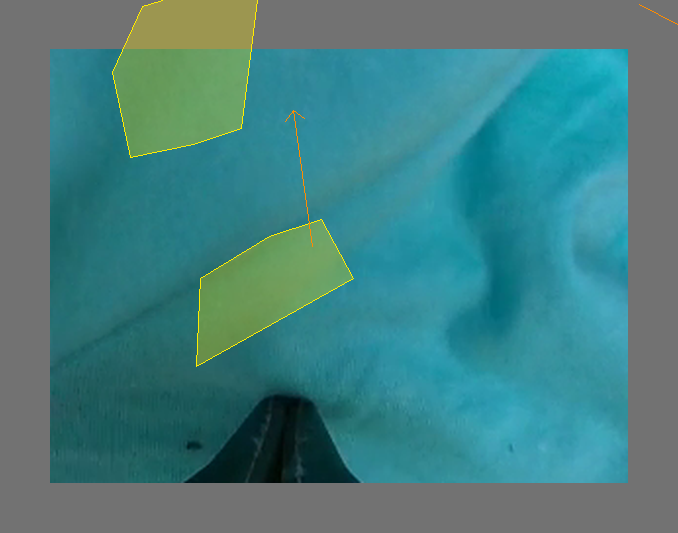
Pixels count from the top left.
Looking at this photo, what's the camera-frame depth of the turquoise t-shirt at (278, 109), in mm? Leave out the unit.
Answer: 122
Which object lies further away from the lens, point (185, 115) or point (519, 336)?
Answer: point (519, 336)
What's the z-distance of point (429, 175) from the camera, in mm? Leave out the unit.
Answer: 136
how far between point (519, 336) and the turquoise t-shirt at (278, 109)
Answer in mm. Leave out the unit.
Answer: 62
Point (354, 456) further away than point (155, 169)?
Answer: yes
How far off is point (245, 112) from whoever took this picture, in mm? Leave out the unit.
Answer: 122
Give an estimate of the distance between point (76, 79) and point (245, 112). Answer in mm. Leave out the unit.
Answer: 26
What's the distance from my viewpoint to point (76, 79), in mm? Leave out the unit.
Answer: 117
